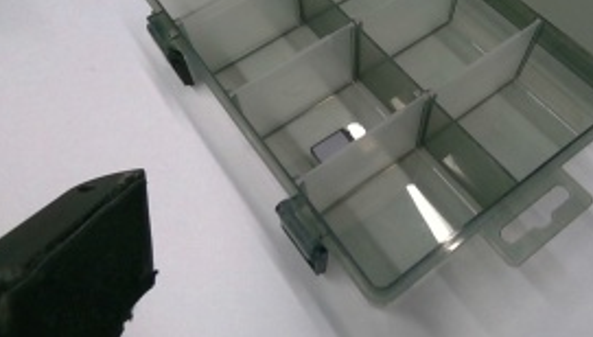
From the box at 384,71, how far is the spot at pixel 180,254? Measure in metres. Tell me briefly. Answer "unknown" if you can't see it.
Looks like 0.12 m.
How far is the spot at pixel 276,145 from the spot at pixel 219,36? Measure in metres. Tell me briefly.
Approximately 0.06 m.
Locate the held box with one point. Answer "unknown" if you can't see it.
unknown
How much distance separates the camera from the spot at pixel 353,263? Measure in metres. Tell me briefly.
Its depth is about 0.16 m.
